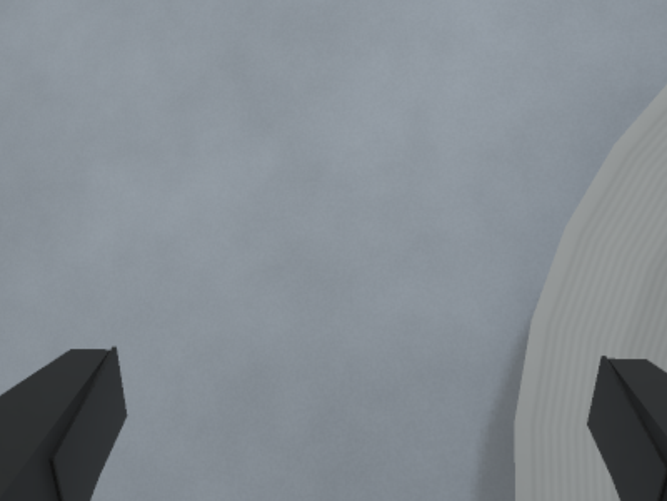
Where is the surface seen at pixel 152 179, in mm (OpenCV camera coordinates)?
(-55, -22, 213)

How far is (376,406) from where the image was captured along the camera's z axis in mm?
177

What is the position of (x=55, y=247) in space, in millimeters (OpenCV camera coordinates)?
(-86, -1, 215)

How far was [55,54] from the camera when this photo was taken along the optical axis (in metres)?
0.235

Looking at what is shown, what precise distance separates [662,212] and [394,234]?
0.220 ft

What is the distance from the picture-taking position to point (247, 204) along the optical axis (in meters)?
0.202

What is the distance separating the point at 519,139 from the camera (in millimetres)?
187

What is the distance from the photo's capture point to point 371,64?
0.671 feet

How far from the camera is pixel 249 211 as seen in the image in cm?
20.1

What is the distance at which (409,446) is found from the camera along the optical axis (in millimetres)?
173

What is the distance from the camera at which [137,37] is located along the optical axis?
0.229m

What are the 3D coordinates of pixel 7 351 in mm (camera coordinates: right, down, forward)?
(-98, 30, 209)

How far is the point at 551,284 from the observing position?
157mm

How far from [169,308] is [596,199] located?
11.9 centimetres
